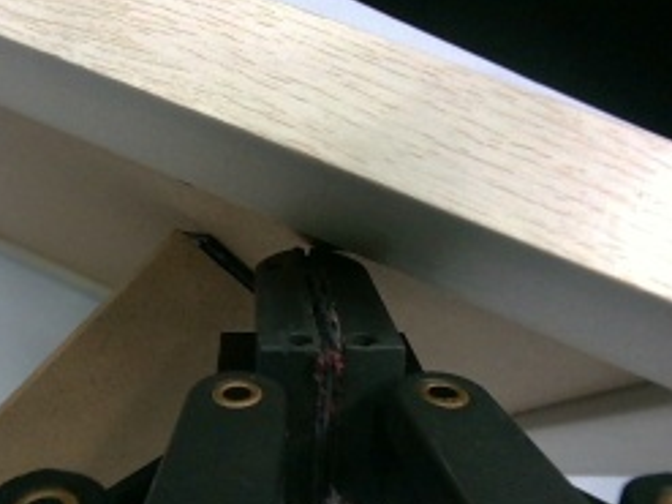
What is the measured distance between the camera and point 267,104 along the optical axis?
0.097 metres

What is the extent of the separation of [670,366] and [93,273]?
0.222 meters

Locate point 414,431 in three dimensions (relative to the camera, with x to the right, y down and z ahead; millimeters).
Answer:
(9, 20, 68)

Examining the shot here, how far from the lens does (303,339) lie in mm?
83

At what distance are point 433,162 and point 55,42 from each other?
0.218 feet

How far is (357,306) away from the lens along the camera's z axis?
0.090m

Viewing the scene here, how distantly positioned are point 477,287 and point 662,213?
0.029m

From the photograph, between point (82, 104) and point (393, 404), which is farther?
point (82, 104)

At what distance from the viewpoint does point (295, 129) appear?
0.096 meters

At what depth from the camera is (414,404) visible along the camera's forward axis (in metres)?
0.072

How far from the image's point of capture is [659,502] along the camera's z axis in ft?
0.204

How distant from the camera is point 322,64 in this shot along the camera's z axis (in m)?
0.102

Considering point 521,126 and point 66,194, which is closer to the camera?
point 521,126

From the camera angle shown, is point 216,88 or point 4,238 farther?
point 4,238

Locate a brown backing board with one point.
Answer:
(123,363)

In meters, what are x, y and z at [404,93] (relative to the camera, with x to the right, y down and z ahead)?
(0.011, -0.026, 0.102)

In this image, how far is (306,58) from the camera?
0.102m
